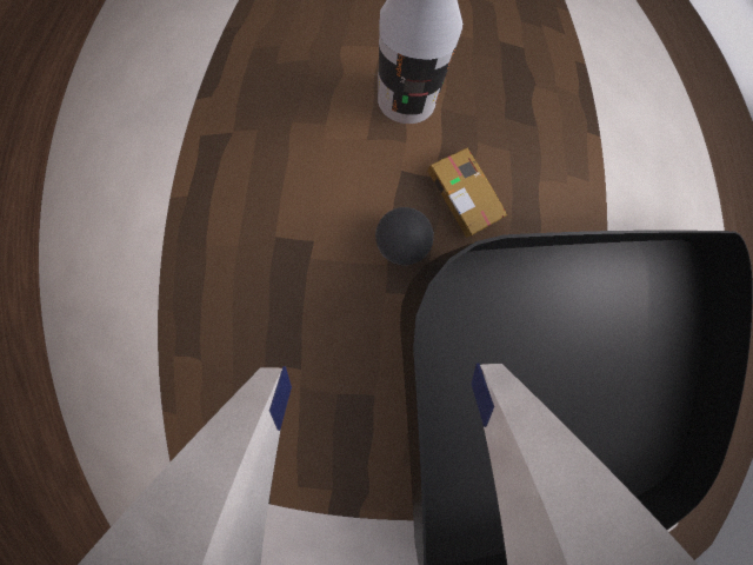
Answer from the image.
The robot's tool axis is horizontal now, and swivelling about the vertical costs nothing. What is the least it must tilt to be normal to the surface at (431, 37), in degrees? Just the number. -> 22
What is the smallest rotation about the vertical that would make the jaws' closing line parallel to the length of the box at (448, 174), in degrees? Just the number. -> 62
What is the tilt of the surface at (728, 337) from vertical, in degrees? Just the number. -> 0
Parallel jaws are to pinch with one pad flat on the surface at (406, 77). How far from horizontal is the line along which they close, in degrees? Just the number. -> 0
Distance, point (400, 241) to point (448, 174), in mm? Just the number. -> 71
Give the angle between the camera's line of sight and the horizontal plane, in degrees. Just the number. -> 89
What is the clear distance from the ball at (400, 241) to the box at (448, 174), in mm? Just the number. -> 25
